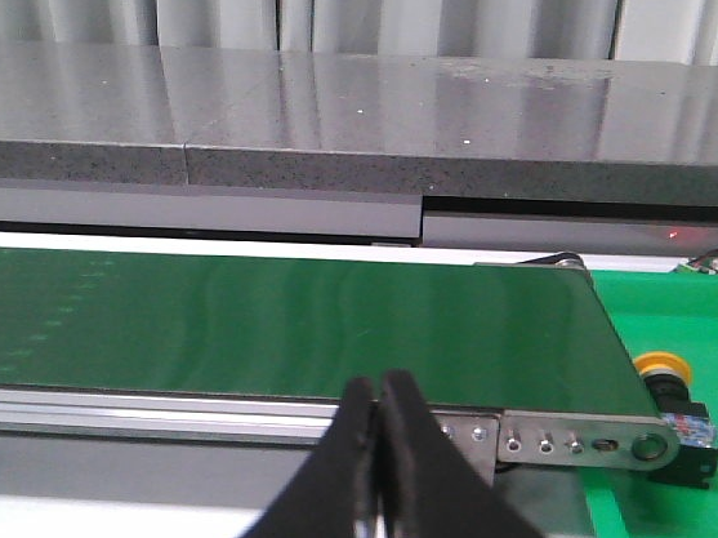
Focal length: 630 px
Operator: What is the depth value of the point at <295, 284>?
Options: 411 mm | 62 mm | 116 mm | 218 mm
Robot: 411 mm
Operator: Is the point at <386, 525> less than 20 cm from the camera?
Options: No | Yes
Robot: Yes
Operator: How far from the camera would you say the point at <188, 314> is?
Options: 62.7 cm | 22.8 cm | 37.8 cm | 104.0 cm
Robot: 37.8 cm
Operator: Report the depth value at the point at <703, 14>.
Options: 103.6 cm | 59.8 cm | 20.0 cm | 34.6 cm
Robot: 103.6 cm
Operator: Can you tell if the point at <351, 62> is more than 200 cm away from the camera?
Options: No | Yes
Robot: No
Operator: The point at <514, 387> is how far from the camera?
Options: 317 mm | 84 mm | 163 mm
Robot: 317 mm
